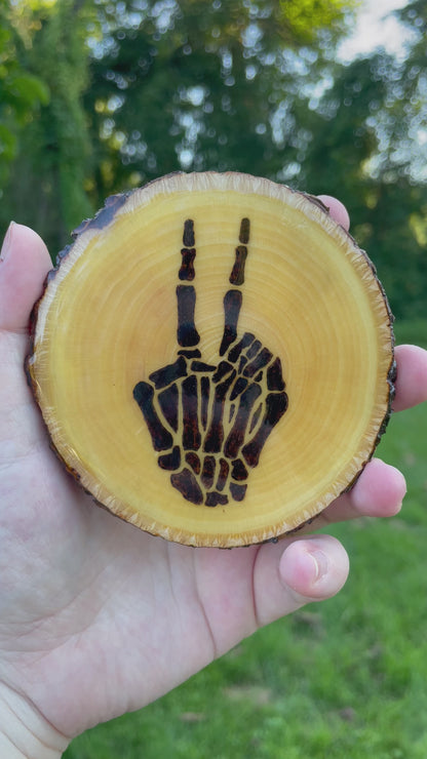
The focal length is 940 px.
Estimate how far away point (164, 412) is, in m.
0.254
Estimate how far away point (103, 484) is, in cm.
24.8
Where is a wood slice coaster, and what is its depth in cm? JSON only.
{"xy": [215, 357], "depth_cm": 25.3}
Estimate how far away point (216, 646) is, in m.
0.289
